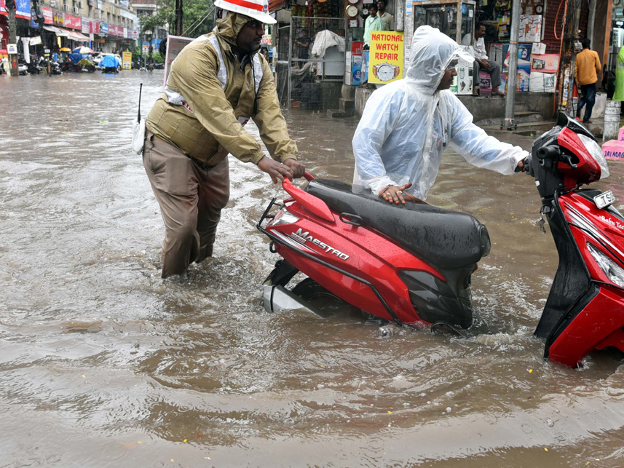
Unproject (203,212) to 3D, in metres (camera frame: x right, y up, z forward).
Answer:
(-0.66, 0.13, 4.14)

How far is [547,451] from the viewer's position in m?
2.23

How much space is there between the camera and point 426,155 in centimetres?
343

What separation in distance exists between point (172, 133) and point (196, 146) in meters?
0.14

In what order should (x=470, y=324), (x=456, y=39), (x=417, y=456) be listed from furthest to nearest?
(x=456, y=39) → (x=470, y=324) → (x=417, y=456)

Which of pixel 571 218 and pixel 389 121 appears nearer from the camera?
pixel 571 218

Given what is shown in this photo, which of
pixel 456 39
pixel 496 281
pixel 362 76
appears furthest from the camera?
pixel 362 76

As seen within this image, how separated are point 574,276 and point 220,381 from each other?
145cm

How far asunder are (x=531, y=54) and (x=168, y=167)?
11707 mm

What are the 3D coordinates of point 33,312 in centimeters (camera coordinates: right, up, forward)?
(-143, -40, 348)

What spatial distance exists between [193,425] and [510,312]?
1928 mm

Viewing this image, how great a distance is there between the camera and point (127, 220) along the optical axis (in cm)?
559

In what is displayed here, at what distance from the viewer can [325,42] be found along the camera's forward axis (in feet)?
51.6

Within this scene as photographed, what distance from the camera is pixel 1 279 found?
3997mm

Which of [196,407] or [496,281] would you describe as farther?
[496,281]

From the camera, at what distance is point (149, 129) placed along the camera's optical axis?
3711 mm

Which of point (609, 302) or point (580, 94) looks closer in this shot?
point (609, 302)

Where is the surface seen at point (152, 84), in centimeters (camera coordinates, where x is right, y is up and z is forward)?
(-808, 761, 3420)

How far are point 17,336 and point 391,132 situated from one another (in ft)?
6.65

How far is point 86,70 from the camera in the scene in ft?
159

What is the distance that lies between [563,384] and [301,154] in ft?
22.5

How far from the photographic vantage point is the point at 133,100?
20.2 m

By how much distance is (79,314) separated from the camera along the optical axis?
348 cm
